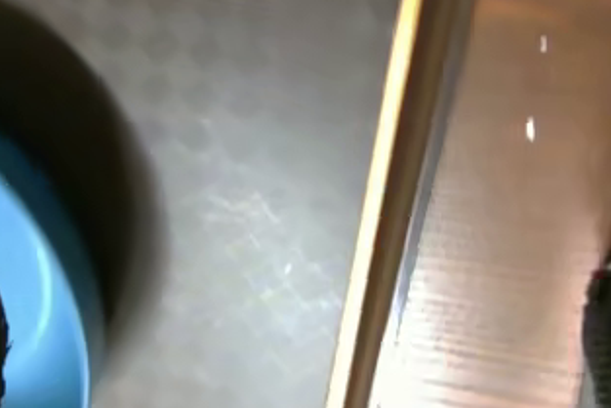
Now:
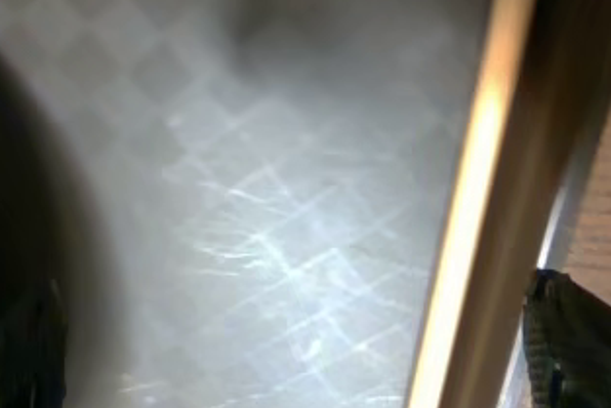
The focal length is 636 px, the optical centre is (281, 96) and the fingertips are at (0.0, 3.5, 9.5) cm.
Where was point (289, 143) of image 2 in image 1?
[274, 138]
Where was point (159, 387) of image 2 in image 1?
[188, 297]
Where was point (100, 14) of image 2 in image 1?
[165, 62]
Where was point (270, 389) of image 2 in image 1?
[258, 297]
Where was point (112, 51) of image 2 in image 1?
[170, 81]
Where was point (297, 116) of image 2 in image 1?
[280, 122]
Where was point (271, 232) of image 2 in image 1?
[263, 193]
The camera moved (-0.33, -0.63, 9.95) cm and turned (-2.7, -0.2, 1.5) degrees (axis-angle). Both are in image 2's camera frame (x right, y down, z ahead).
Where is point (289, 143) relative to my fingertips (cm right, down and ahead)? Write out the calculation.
Same point in image 1: (274, 138)
Lens distortion: small
Without the rotation = (274, 138) rotated by (2.7, 0.2, -1.5) degrees = (277, 108)
Disparity in y = 108 − 143 = -35 px
Pixels from centre = 108 − 96 = 12 px
Depth = (focal length × move down − pixels from centre × move ahead) ÷ disparity = (636 × (-0.63) − 12 × 9.95) ÷ (-35) = (-400.68 − 119.4) ÷ (-35) = -520.08 ÷ (-35) = 14.9 cm
Right of the camera = (x − centre x) × depth ÷ focal length = (289 − 281) × 14.9 ÷ 636 = 0.2 cm
Down from the camera = (y − centre y) × depth ÷ focal length = (143 − 96) × 14.9 ÷ 636 = 1.1 cm
Offset = (right, down, depth) − fingertips = (0.2, 1.1, 14.9) − (0.0, 3.5, 9.5) = (0.2, -2.4, 5.4) cm
Between the fingers? no
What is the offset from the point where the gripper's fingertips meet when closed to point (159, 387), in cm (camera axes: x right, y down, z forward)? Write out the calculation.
Same point in image 1: (188, 297)
Lens distortion: small
Without the rotation = (188, 297) rotated by (2.7, 0.2, -1.5) degrees = (196, 267)
Disparity in y = 267 − 387 = -120 px
Pixels from centre = 267 − 96 = 171 px
Depth = (focal length × move down − pixels from centre × move ahead) ÷ disparity = (636 × (-0.63) − 171 × 9.95) ÷ (-120) = (-400.68 − 1701.45) ÷ (-120) = -2102.13 ÷ (-120) = 17.5 cm
Right of the camera = (x − centre x) × depth ÷ focal length = (159 − 281) × 17.5 ÷ 636 = -3.4 cm
Down from the camera = (y − centre y) × depth ÷ focal length = (387 − 96) × 17.5 ÷ 636 = 8.0 cm
Offset = (right, down, depth) − fingertips = (-3.4, 8.0, 17.5) − (0.0, 3.5, 9.5) = (-3.4, 4.5, 8.0) cm
Between the fingers? no
